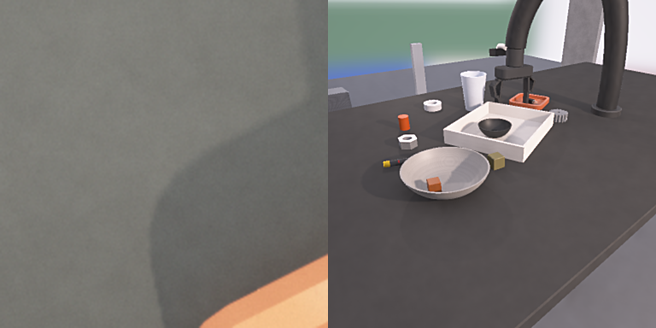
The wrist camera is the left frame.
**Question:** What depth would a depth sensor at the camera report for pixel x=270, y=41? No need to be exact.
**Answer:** 146 millimetres

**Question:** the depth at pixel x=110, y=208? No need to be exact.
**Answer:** 147 millimetres

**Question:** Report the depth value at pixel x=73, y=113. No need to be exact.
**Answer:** 145 millimetres

